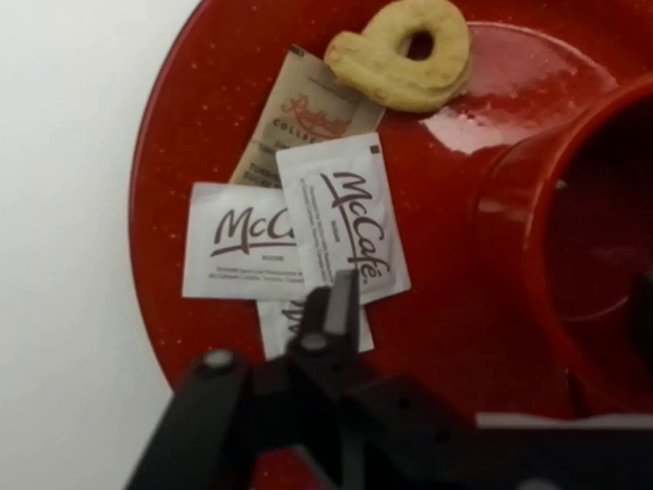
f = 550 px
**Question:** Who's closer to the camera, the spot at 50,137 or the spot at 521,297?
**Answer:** The spot at 521,297 is nearer.

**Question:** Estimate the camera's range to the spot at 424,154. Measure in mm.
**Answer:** About 212 millimetres from the camera.

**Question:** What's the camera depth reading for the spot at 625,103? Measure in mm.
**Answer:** 132 millimetres from the camera.

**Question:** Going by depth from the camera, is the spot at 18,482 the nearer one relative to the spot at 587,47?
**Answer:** No.

